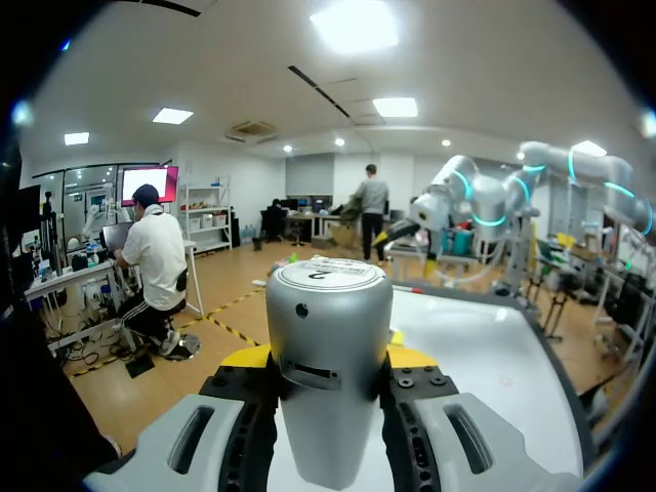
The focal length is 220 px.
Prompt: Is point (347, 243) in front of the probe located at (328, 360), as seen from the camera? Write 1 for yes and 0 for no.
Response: 0

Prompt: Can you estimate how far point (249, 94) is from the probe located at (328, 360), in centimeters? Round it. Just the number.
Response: 331

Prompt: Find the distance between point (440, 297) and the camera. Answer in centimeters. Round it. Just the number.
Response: 67

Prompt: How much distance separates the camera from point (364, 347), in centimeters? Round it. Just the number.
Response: 7

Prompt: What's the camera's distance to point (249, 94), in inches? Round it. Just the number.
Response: 88

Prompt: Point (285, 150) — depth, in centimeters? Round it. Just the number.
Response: 506

